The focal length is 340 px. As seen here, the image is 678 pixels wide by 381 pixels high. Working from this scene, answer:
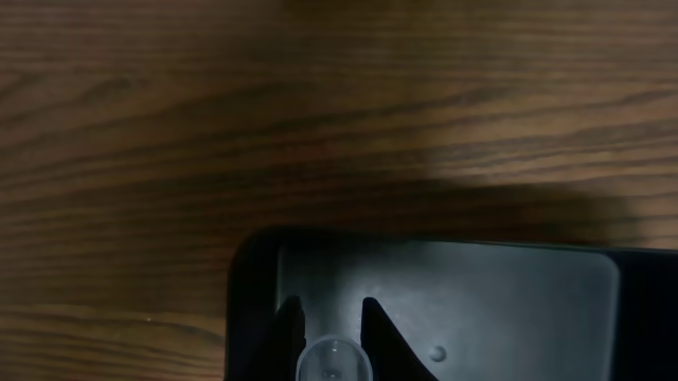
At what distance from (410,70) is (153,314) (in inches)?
7.19

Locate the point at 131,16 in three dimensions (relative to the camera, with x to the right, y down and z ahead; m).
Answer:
(-0.104, -0.090, 0.175)

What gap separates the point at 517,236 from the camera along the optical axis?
0.17 meters

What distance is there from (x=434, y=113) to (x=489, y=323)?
10.7cm

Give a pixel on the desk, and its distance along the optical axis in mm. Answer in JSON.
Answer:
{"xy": [317, 106], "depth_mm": 171}

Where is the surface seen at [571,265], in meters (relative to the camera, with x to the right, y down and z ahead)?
(0.115, 0.036, 0.164)

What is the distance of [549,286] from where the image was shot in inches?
6.53

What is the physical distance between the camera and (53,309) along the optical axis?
183 millimetres

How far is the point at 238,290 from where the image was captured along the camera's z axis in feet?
0.55

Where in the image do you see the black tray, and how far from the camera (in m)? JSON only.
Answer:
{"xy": [254, 277], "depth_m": 0.166}

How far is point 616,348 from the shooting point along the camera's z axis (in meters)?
0.16

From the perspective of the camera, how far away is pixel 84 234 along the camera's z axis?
0.18m

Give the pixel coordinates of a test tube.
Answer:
[334, 363]

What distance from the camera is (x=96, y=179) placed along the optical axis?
0.586 feet

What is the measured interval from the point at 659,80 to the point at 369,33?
141mm

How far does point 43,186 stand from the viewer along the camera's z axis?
0.594 feet

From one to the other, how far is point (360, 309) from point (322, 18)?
0.478 feet
